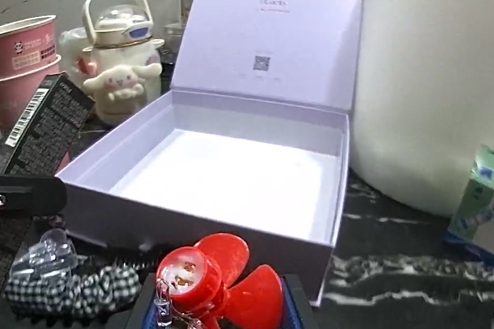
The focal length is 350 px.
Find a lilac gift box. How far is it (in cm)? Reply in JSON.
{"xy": [244, 148], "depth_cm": 41.1}
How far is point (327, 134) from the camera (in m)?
0.391
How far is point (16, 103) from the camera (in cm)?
27.7
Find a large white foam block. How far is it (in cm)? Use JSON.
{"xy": [464, 50], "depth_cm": 23.0}
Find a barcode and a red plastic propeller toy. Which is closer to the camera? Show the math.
Barcode: at (13, 138), depth: about 14.3 cm
Red plastic propeller toy: at (193, 275), depth: about 10.4 cm
Depths: 10.4 < 14.3
Closer: red plastic propeller toy
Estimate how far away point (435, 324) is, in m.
0.211
